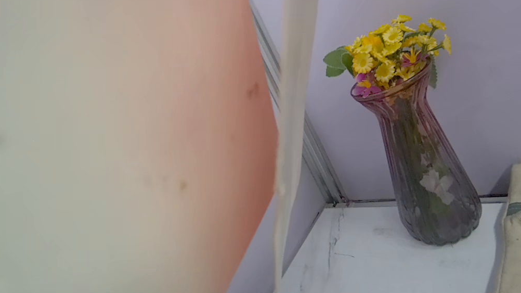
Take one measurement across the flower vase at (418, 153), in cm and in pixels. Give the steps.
True size ≈ 20.7 cm
Endpoints: (393, 86), (451, 242)
Size in pixels = √((451 - 393)² + (242 - 86)²) = 166 px
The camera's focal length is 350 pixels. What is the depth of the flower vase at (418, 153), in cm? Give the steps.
Distance = focal length · true size / size in pixels = 350 · 20.7 / 166 = 43.6 cm
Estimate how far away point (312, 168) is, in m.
0.68
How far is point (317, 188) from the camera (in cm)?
68.3
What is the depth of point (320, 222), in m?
0.62
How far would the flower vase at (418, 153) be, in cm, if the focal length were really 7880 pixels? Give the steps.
Distance = focal length · true size / size in pixels = 7880 · 20.7 / 166 = 982.6 cm
